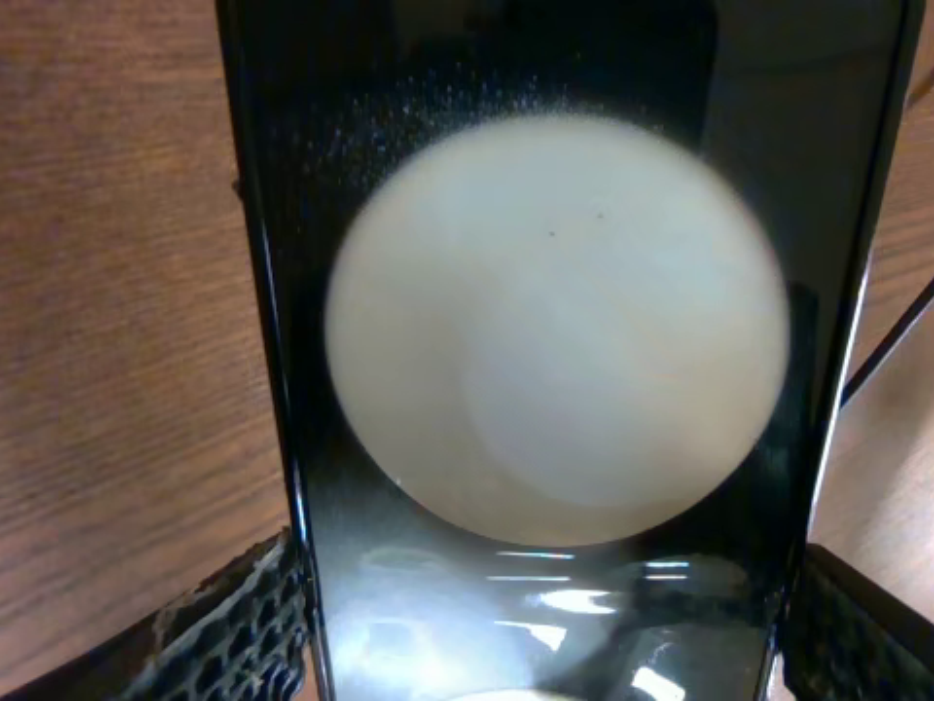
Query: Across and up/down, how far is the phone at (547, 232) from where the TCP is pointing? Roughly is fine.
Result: Left: 0 mm and up: 50 mm
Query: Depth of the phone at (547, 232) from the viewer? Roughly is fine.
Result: 80 mm
